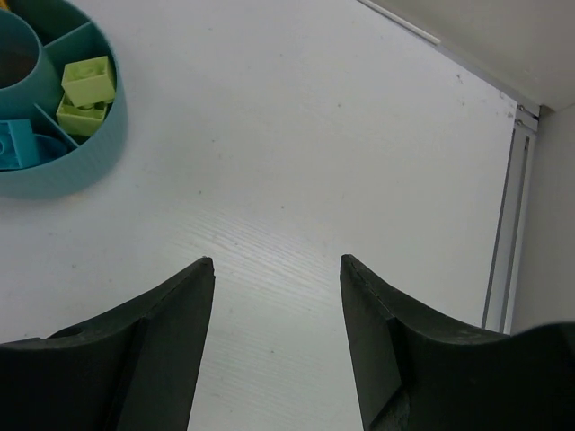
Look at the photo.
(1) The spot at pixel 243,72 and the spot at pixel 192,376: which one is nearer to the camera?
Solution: Looks like the spot at pixel 192,376.
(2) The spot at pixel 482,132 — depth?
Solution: Roughly 0.504 meters.
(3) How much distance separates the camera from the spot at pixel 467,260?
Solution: Around 0.443 meters.
